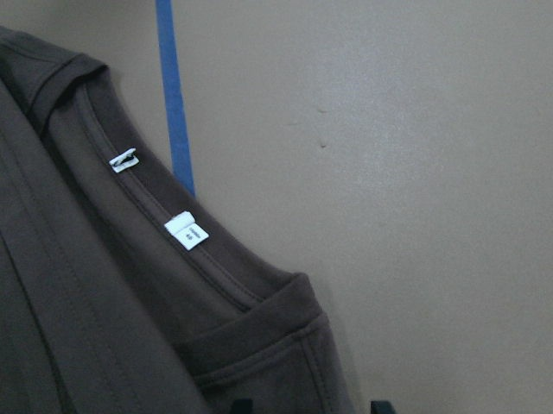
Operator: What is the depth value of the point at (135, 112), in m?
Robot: Its depth is about 0.225 m.
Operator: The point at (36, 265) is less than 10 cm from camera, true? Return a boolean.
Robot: false
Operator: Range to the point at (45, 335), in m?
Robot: It's roughly 0.166 m from the lens.
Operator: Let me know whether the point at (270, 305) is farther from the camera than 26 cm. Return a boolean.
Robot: false
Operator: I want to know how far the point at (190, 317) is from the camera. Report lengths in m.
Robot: The camera is 0.178 m from the point at (190, 317).
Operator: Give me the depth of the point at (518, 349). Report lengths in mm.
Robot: The camera is 165 mm from the point at (518, 349).
